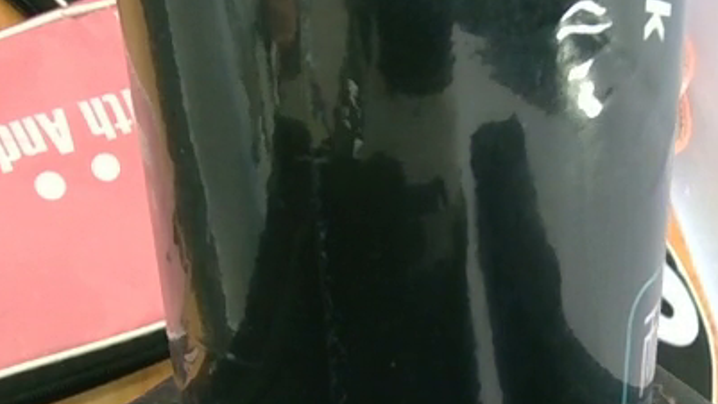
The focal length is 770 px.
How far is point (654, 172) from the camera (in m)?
0.083
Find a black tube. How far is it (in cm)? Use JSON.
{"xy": [401, 11], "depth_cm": 6.5}
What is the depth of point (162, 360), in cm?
32.4
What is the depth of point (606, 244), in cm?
8.0
